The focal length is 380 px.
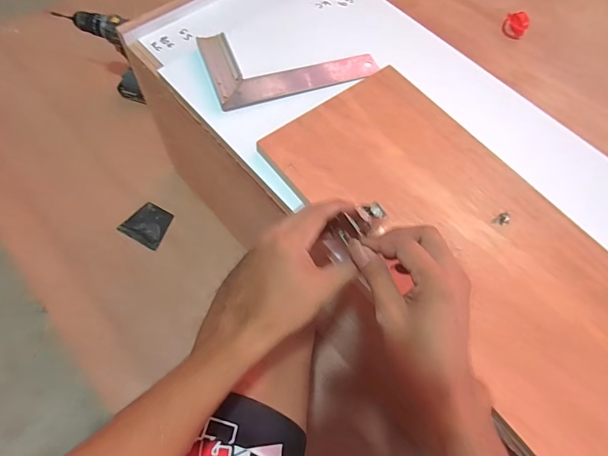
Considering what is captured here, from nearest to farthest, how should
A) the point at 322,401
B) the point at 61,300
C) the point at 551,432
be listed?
the point at 551,432 < the point at 322,401 < the point at 61,300

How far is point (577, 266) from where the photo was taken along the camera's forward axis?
1.457ft

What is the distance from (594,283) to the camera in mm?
436

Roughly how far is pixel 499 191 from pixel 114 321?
77.9 centimetres

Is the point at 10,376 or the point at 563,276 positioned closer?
the point at 563,276

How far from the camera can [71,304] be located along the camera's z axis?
81.2 cm

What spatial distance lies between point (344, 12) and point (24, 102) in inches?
34.45

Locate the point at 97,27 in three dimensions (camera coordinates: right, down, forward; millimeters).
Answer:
(-475, -462, 860)

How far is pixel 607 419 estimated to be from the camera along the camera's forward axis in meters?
0.389

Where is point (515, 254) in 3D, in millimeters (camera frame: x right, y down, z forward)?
(246, 30, 451)

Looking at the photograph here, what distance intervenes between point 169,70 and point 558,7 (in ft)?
2.241

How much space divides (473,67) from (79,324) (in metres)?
0.902

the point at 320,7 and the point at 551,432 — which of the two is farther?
the point at 320,7

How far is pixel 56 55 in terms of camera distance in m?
1.017

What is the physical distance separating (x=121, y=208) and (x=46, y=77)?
47.1 centimetres

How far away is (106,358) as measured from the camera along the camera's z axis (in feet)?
2.694

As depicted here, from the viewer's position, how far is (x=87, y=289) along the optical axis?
0.817 m

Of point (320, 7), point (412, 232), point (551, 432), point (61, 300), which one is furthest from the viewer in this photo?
point (61, 300)

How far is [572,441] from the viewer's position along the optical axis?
375 mm

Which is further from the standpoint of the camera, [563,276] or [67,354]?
[67,354]

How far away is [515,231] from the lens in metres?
0.459

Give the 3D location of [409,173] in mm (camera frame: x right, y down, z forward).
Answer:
(131, -68, 479)

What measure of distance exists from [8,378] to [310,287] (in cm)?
83.1
